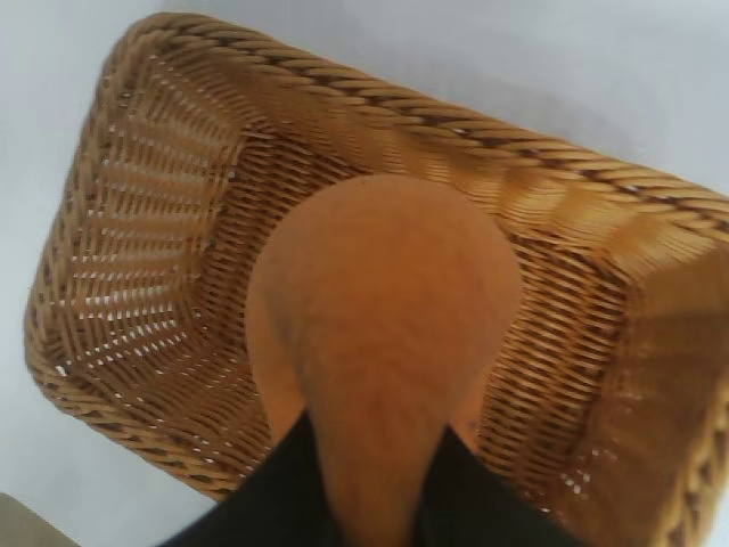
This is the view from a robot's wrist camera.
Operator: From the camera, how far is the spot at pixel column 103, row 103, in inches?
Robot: 10.1 in.
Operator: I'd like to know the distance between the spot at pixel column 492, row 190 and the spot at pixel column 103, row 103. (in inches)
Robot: 6.8 in.
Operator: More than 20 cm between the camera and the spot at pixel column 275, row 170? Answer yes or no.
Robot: Yes.
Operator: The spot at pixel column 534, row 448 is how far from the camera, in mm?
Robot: 285 mm.
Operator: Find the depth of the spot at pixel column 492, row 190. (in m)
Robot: 0.254 m.
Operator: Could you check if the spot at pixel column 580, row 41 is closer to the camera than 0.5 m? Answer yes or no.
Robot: Yes.
